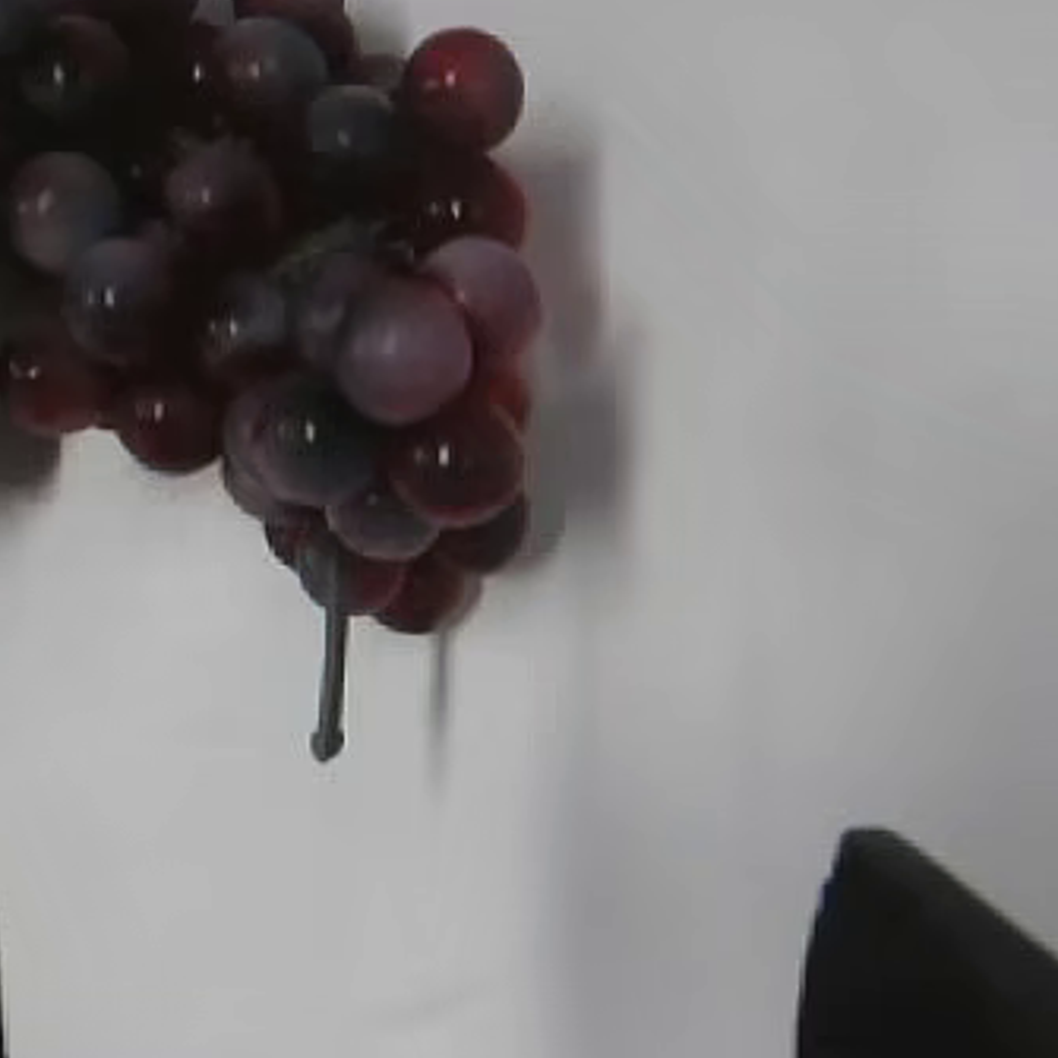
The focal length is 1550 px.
- With the gripper opened to 4 centimetres, will the grape fit between the fingers?
A. No
B. Yes
- B
